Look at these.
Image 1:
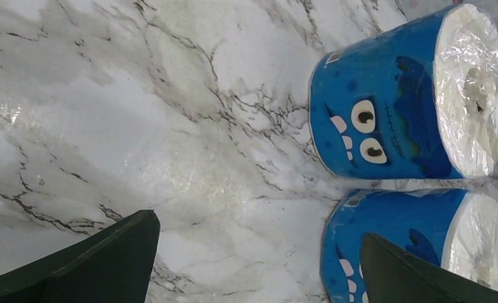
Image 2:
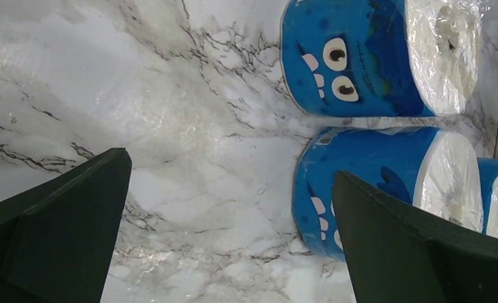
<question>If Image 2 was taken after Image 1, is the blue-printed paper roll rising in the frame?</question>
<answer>yes</answer>
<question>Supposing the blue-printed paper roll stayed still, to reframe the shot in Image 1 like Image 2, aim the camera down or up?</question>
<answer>down</answer>
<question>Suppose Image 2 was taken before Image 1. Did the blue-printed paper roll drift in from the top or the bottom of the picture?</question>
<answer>the top</answer>
